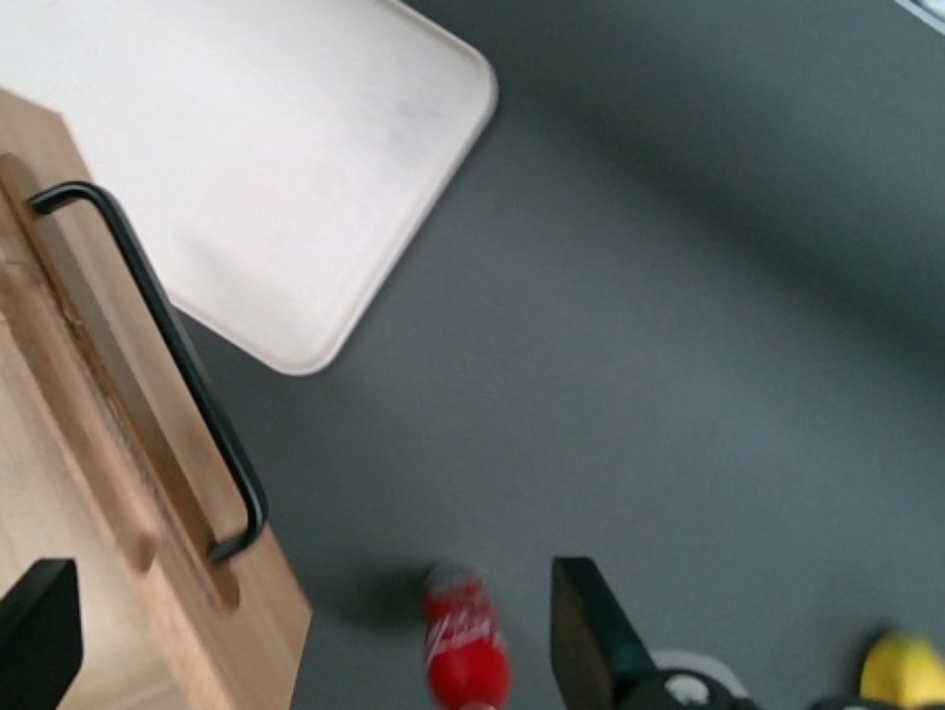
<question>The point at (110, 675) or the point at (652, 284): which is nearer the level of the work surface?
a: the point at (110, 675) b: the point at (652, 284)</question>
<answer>b</answer>
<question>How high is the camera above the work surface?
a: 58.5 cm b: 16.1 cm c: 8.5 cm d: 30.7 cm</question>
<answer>a</answer>
